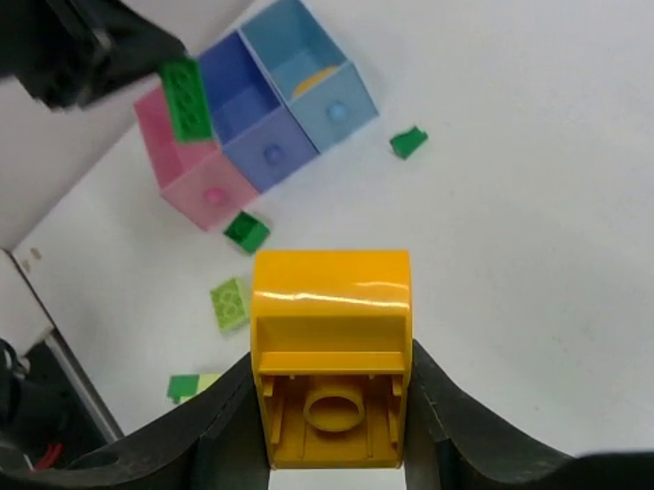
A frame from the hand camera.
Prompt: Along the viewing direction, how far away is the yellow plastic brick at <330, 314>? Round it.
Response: 4 in.

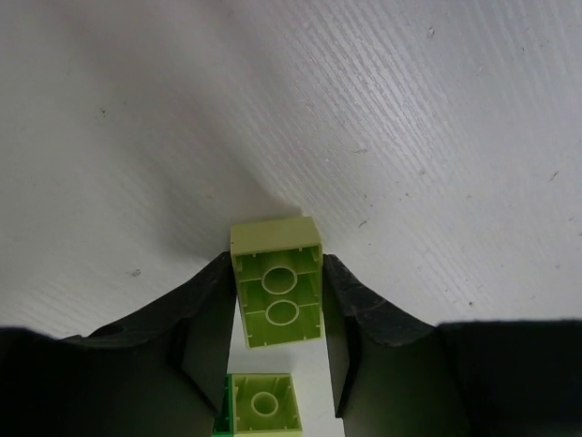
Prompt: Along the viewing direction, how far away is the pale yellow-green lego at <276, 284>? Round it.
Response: 5 in.

